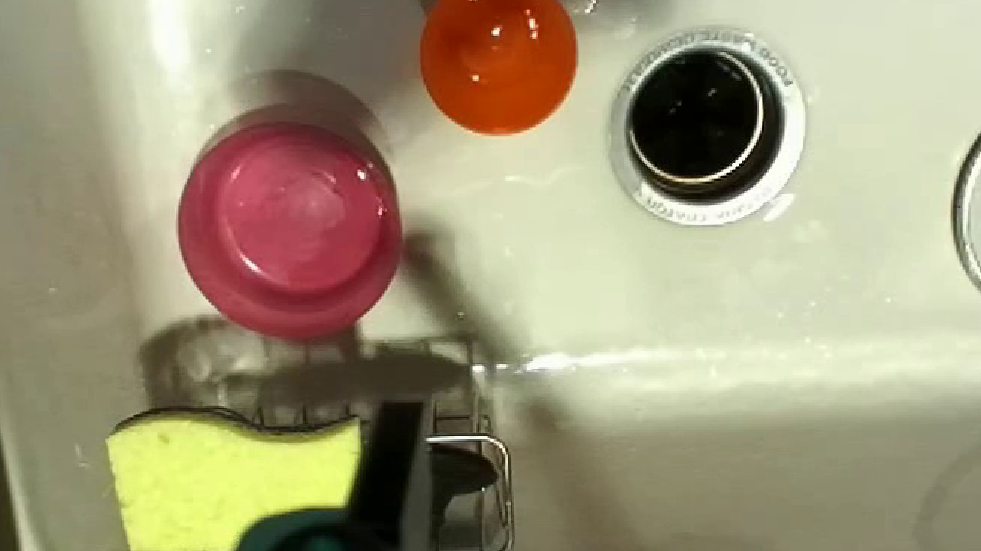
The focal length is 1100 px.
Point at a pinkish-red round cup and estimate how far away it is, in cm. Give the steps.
Location: (287, 205)
Opposite edges: (182, 195), (396, 266)
Size in the image = √((396 - 182)² + (266 - 195)²) = 225 px
Real size ≈ 12.1 cm
Distance from the camera = focal length · real size / size in the image = 1100 · 12.1 / 225 = 59.2 cm
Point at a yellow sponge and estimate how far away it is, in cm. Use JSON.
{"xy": [208, 474], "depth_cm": 50.2}
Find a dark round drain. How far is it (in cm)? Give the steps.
Location: (705, 115)
Opposite edges: (635, 159), (769, 92)
Size in the image = √((769 - 635)² + (159 - 92)²) = 150 px
Real size ≈ 8.4 cm
Distance from the camera = focal length · real size / size in the image = 1100 · 8.4 / 150 = 61.6 cm
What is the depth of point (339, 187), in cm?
63.0
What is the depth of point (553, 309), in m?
0.661
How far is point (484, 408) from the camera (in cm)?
67.5
